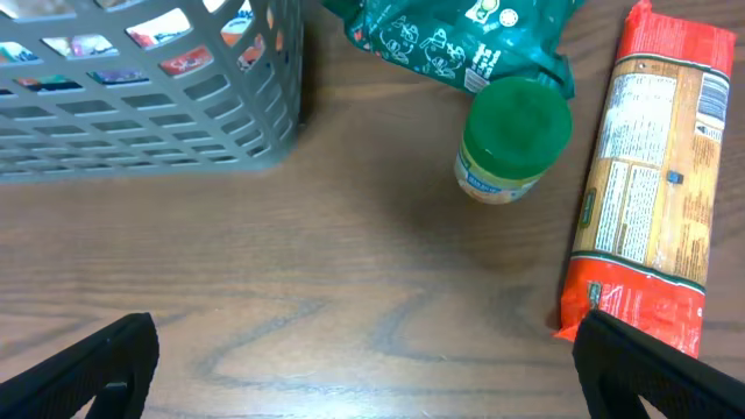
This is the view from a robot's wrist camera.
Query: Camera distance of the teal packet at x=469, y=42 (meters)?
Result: 0.285 m.
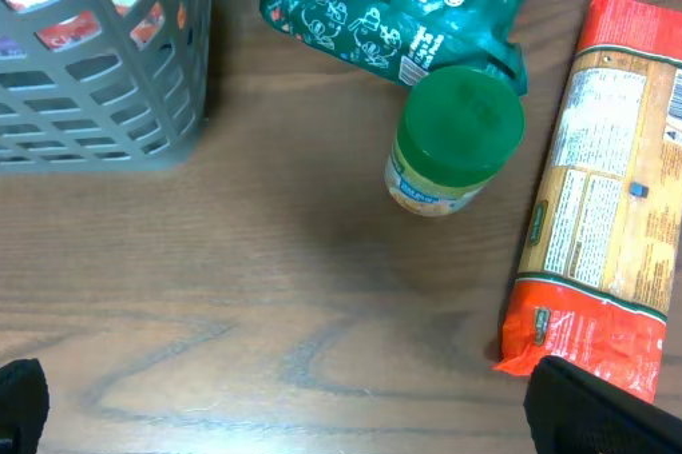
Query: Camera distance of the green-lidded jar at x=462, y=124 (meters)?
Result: 0.237 m.
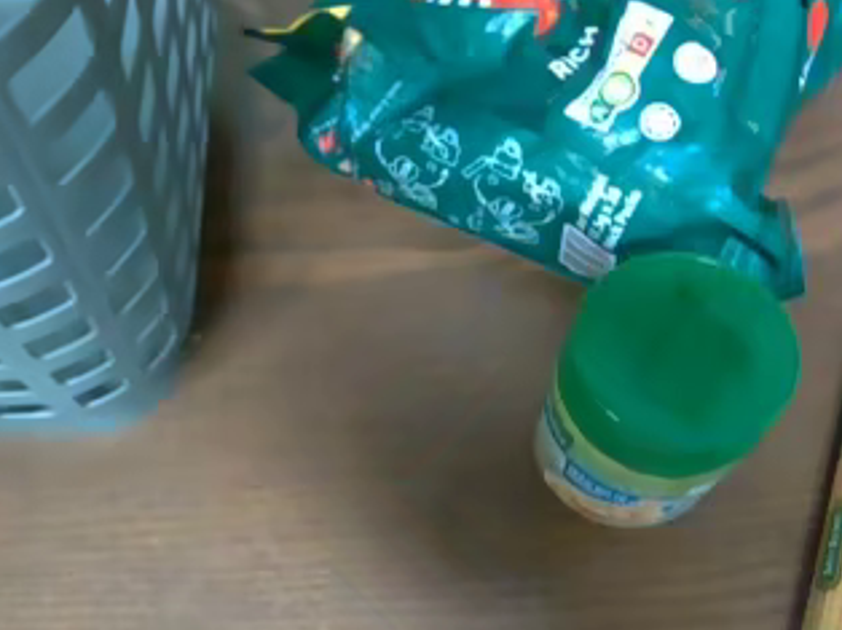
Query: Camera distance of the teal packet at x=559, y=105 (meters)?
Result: 0.300 m.
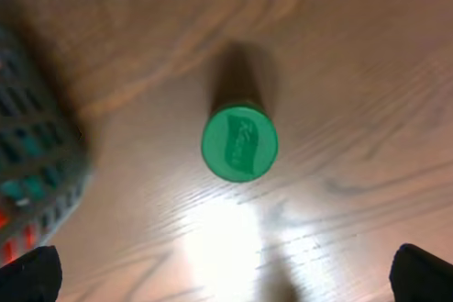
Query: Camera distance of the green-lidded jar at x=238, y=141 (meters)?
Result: 0.249 m.
